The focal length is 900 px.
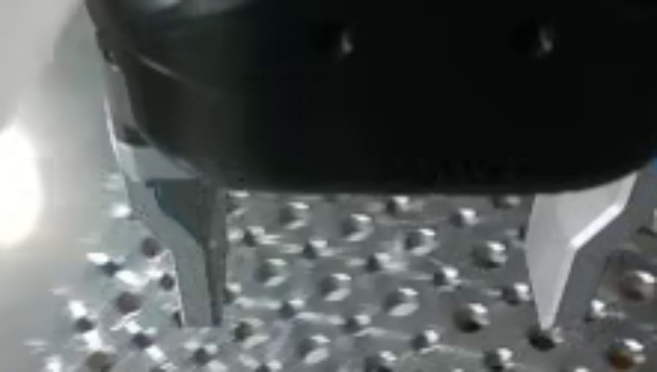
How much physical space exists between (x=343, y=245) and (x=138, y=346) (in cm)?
6.7

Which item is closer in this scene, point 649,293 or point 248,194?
point 649,293

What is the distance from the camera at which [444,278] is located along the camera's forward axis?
0.833 ft

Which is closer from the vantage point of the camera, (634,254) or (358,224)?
(634,254)

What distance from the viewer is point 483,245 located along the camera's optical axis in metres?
0.257

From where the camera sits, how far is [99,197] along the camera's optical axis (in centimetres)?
29.2

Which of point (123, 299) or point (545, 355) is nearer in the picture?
point (545, 355)

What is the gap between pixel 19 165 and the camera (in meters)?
0.305

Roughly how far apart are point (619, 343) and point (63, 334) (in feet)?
0.521

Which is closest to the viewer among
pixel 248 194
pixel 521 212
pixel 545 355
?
pixel 545 355

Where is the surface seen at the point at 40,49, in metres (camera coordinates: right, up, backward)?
(-0.107, 0.051, -0.339)

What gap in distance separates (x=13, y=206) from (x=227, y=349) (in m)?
0.094

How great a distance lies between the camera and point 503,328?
24.3 centimetres

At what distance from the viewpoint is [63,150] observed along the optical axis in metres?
0.305

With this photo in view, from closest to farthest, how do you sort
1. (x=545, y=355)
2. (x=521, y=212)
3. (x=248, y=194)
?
(x=545, y=355) < (x=521, y=212) < (x=248, y=194)

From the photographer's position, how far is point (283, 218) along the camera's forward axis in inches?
10.80

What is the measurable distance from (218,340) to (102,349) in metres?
0.036

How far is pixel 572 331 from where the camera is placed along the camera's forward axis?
9.41 inches

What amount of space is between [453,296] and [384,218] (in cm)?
3.2

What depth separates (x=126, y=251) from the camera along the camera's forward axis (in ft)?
0.915

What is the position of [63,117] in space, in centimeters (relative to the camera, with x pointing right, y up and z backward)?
(-9.1, 2.3, -31.2)

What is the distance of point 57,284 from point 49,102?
72 millimetres

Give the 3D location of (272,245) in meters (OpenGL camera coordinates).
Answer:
(-0.017, -0.018, -0.270)
